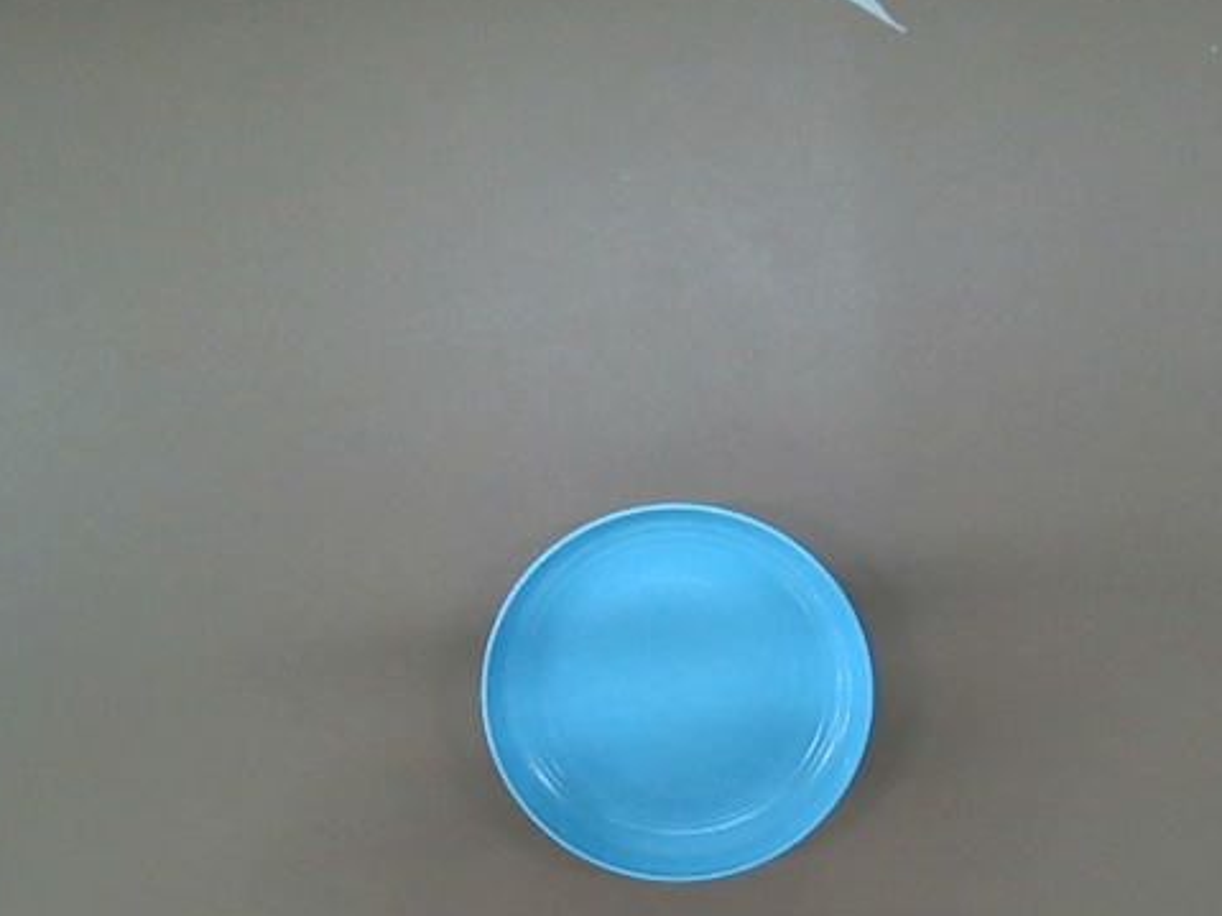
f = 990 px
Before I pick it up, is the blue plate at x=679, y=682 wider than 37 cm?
no
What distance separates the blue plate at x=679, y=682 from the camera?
~51.5 cm
